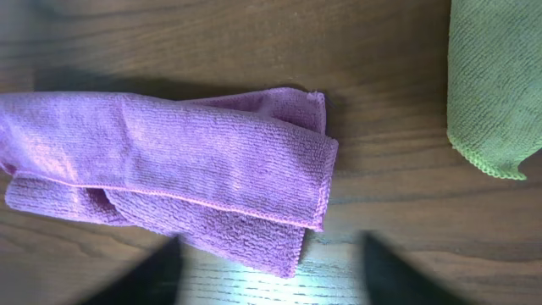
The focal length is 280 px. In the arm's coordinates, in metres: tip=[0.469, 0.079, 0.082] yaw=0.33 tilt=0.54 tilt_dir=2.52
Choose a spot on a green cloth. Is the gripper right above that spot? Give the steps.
Green cloth: pixel (495, 25)
Where the gripper would land: (300, 219)
Gap right in the picture ~ 0.091 m
Gap up in the picture ~ 0.097 m
Picture right, in the arm's axes = (cos(yaw), sin(yaw)) = (cos(0.33), sin(0.33)) = (0.946, 0.324)
Picture up, in the arm's axes = (-sin(yaw), cos(yaw)) = (-0.324, 0.946)
Move = gap right * picture right + gap up * picture up = 0.091 * (0.946, 0.324) + 0.097 * (-0.324, 0.946) = (0.055, 0.121) m
New position = tip + move = (0.469, 0.079) + (0.055, 0.121) = (0.524, 0.200) m
Distance to move = sqrt(0.055**2 + 0.121**2) = 0.133 m
Lined up (within 0.02 m)? 0.133 >= 0.02, so no
